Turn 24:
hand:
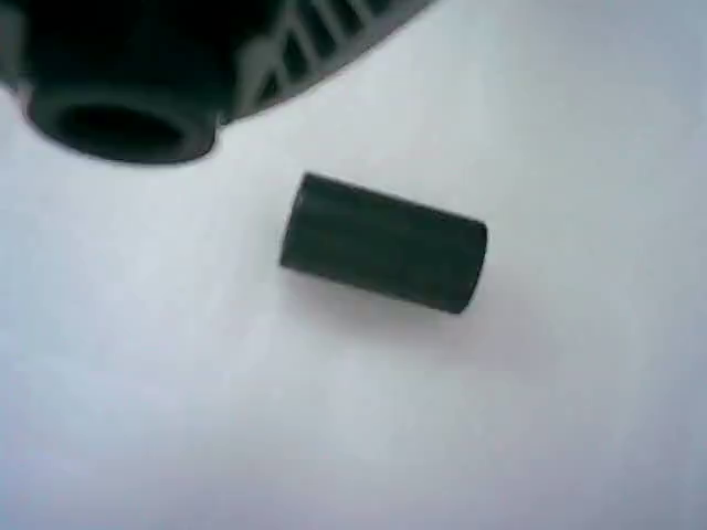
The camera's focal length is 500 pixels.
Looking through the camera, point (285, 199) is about 0.21 m away.
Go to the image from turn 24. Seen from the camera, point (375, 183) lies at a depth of 0.21 m.
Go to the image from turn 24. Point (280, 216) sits 0.21 m from the camera.
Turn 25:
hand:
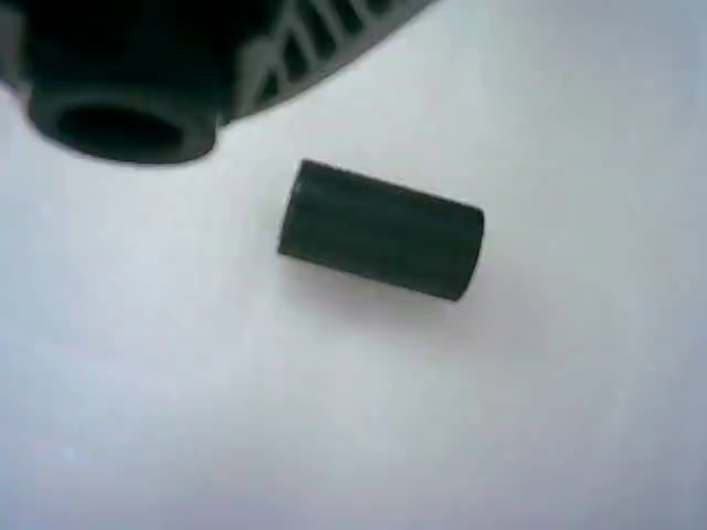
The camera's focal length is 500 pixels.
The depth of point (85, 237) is 0.21 m.
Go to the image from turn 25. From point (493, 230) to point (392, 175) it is 0.05 m.
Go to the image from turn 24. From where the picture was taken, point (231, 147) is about 0.21 m away.
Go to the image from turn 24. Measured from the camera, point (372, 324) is 0.22 m away.
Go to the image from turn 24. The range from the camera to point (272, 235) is 0.21 m.
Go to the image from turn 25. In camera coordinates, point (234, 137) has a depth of 0.21 m.
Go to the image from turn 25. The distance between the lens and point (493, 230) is 0.22 m.
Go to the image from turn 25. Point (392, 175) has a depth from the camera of 0.21 m.
